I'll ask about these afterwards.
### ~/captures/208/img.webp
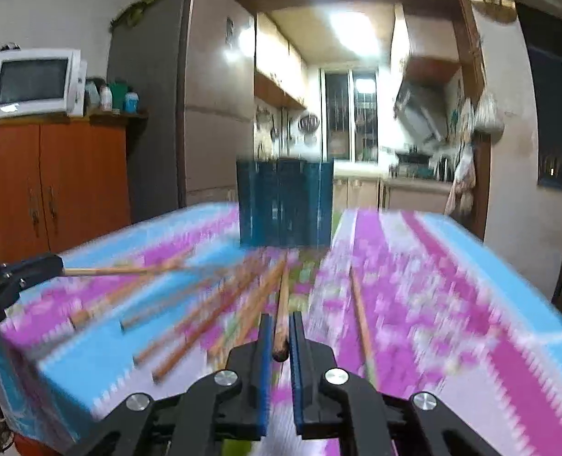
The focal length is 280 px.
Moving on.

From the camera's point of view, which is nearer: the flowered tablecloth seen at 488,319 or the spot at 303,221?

the flowered tablecloth seen at 488,319

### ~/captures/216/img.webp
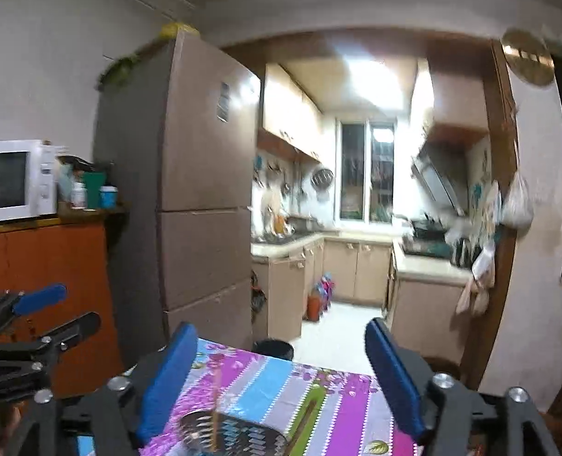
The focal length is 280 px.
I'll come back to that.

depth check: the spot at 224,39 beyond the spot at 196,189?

yes

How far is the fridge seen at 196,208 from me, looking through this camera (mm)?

~1018 mm

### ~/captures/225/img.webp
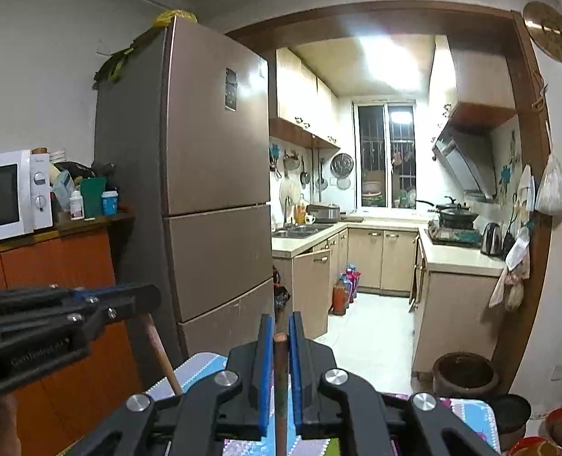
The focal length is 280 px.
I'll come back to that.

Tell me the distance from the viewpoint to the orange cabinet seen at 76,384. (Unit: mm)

~665 mm

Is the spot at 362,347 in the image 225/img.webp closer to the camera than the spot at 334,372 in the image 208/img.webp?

no

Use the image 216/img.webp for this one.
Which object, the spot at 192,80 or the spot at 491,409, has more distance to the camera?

the spot at 192,80

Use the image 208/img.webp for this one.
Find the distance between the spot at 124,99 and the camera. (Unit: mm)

~947 mm

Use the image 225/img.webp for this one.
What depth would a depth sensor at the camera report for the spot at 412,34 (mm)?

~1158 mm

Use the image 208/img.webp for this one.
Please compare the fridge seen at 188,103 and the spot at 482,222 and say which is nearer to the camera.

the fridge seen at 188,103

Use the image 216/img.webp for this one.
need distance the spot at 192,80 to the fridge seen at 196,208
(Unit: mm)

~488 mm

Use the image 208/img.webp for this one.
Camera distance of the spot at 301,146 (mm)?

~3657 mm

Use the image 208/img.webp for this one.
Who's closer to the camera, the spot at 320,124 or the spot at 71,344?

the spot at 71,344

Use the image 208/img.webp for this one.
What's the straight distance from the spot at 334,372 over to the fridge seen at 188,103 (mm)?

~1129 mm

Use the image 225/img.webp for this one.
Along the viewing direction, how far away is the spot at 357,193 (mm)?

~3357 mm

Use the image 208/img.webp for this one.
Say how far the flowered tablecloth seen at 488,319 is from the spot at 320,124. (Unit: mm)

~3656 mm

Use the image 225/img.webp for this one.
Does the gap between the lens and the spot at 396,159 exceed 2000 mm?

yes

